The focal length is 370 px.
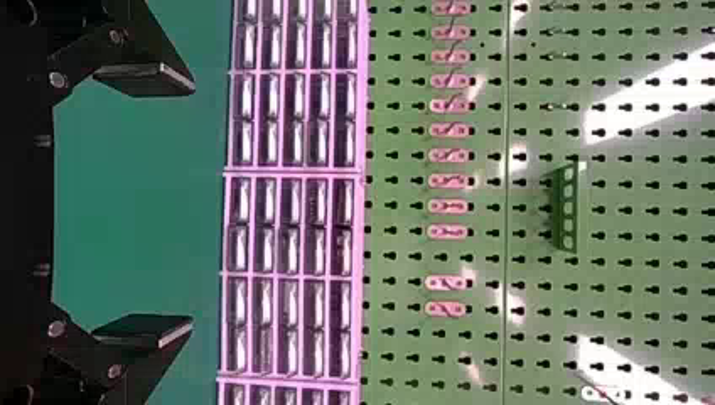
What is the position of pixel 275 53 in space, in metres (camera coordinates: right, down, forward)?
(-0.137, -0.251, 0.595)

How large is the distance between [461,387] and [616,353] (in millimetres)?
299

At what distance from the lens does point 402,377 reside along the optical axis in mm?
710

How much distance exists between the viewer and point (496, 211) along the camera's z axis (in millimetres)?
709

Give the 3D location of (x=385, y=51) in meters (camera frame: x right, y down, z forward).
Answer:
(0.053, -0.314, 0.738)

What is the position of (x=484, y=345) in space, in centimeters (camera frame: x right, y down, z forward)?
(24.2, 26.9, 70.1)

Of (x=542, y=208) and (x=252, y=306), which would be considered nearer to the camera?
(x=252, y=306)

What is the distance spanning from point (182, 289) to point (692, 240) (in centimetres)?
89.1

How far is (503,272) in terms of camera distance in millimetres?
704

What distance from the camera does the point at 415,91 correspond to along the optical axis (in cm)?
73.0

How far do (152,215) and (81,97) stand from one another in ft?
0.493

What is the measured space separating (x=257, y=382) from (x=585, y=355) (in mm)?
604

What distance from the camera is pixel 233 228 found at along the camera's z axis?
588 mm

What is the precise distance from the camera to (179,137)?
47.9cm

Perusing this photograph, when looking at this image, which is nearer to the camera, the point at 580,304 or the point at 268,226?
the point at 268,226

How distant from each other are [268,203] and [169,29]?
0.271m

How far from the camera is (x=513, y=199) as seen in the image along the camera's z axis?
27.85 inches

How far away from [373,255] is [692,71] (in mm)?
707

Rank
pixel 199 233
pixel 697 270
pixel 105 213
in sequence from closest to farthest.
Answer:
pixel 105 213 → pixel 199 233 → pixel 697 270

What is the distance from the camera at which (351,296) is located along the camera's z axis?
1.892 ft

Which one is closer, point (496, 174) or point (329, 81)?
point (329, 81)

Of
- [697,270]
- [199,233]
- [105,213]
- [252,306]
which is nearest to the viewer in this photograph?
[105,213]

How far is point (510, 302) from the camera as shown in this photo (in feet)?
2.300
